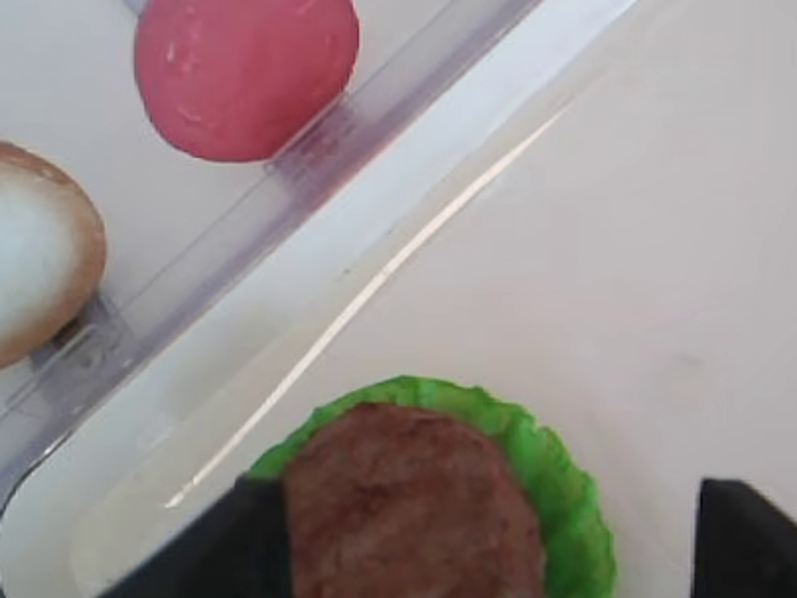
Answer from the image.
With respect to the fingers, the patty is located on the left.
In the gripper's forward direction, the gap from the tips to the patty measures 10.0 cm.
